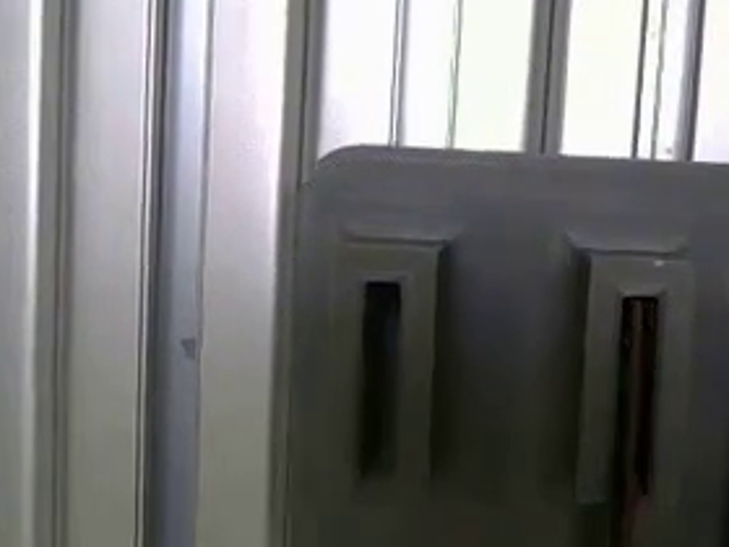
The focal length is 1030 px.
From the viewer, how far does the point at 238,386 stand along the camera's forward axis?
17.6cm

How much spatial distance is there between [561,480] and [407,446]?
2.5cm

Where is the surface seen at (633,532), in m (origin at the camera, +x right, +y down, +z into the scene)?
(0.042, 0.041, 0.156)

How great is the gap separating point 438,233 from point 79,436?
70 millimetres

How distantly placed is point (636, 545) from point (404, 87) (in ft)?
0.273

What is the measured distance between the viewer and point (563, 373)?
15.9 cm

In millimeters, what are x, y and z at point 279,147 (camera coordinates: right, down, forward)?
(-13, -20, 172)

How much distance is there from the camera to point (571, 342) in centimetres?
15.8

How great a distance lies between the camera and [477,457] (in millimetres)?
161

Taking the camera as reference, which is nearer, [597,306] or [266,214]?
[597,306]

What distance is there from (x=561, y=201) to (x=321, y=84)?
0.044 metres

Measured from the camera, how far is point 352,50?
0.558 ft

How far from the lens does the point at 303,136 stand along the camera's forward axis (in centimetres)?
17.2

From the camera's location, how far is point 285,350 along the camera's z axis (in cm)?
17.4

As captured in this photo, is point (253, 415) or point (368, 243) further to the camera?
point (253, 415)

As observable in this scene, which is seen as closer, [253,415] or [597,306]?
[597,306]

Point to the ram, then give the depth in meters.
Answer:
(628, 493), 0.153 meters

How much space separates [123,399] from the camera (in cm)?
17.9
